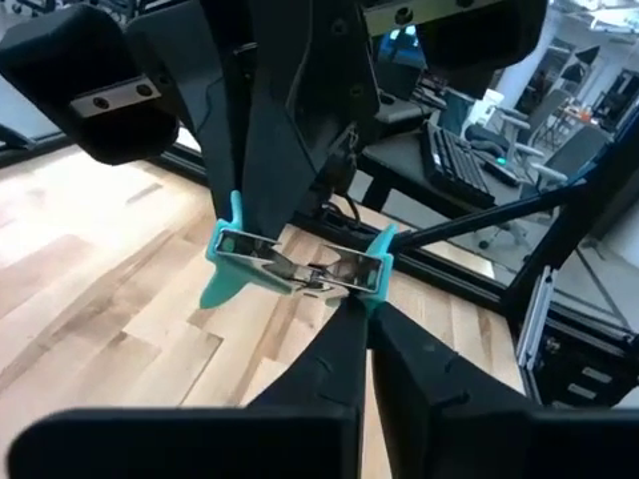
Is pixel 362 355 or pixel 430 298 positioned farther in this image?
pixel 430 298

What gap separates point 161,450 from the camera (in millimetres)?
36

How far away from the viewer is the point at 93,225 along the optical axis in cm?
52.4

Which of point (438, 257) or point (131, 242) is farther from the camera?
point (438, 257)

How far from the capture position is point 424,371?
68mm

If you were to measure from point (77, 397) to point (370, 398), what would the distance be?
10.60 inches

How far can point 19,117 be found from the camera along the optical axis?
7.872 feet

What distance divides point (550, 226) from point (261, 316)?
1.432 feet

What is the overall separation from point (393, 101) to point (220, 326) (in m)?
0.80

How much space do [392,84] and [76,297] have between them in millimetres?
899

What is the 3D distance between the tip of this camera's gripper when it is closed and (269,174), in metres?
0.05

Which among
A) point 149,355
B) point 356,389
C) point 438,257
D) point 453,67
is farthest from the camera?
point 438,257

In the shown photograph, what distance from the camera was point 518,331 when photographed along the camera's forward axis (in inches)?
25.93

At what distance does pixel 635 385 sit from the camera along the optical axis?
2.228 feet

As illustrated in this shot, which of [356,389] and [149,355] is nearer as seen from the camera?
[356,389]

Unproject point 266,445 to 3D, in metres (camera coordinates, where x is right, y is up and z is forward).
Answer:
(-0.004, -0.017, 0.036)

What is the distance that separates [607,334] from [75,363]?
778mm

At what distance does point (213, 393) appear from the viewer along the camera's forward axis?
15.20 inches

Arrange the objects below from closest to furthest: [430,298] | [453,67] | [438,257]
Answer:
[453,67] < [430,298] < [438,257]

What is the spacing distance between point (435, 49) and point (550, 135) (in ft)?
13.65

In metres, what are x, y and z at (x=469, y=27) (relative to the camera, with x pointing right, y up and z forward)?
(0.054, 0.077, 0.155)

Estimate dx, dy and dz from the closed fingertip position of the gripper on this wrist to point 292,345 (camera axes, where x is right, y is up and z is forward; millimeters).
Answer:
(-42, -95, 361)

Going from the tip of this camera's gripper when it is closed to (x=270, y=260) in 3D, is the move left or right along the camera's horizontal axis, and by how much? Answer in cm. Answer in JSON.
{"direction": "left", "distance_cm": 2.5}

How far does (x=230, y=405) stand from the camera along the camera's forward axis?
383mm

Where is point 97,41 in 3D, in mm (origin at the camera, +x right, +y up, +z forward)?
(-81, 72, 158)

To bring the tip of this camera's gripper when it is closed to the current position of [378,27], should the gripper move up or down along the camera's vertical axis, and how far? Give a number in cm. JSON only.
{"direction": "up", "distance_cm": 9.1}

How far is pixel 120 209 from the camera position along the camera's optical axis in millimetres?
571
